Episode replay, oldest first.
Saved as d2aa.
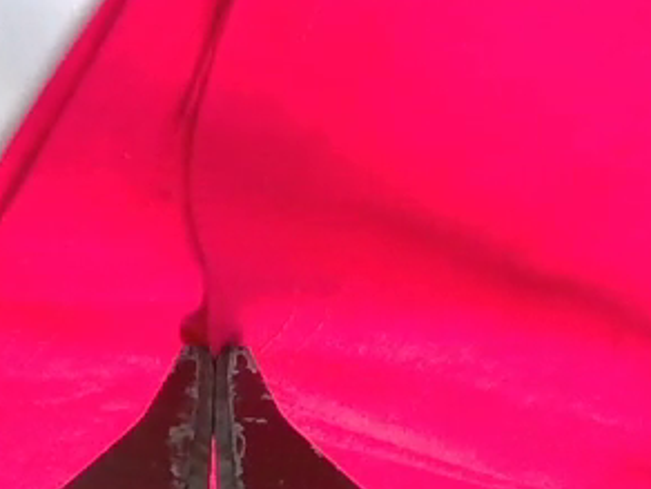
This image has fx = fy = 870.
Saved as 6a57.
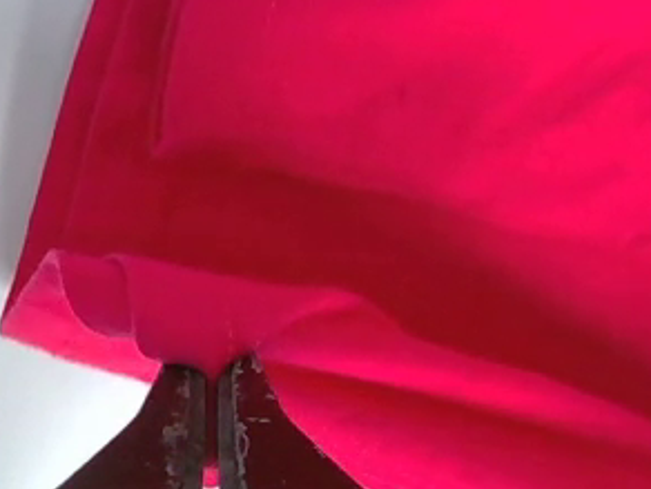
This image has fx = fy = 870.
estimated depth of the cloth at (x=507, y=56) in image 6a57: 0.17m
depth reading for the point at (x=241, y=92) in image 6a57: 0.17m
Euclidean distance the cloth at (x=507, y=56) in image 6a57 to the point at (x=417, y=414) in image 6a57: 0.07m
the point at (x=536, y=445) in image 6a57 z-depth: 0.18m
